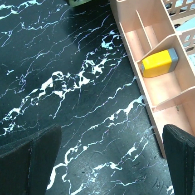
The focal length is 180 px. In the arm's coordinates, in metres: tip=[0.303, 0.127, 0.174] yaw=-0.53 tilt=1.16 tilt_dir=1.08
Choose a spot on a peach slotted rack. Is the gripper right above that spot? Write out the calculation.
Peach slotted rack: pixel (176, 87)
Spot straight below the gripper: (122, 142)
Offset right in the image ≈ 0.090 m
Offset up in the image ≈ 0.085 m
Image right, in the arm's axes = (cos(yaw), sin(yaw)) = (cos(-0.53), sin(-0.53)) = (0.863, -0.506)
Image up, in the arm's axes = (-sin(yaw), cos(yaw)) = (0.506, 0.863)
Move = offset right × image right + offset up × image up = 0.090 × (0.863, -0.506) + 0.085 × (0.506, 0.863) = (0.121, 0.028) m
Goal = tip + move = (0.303, 0.127) + (0.121, 0.028) = (0.424, 0.155) m
Distance to move = √(0.121² + 0.028²) = 0.124 m
Lined up (within 0.02 m)? 0.124 ≥ 0.02, so no
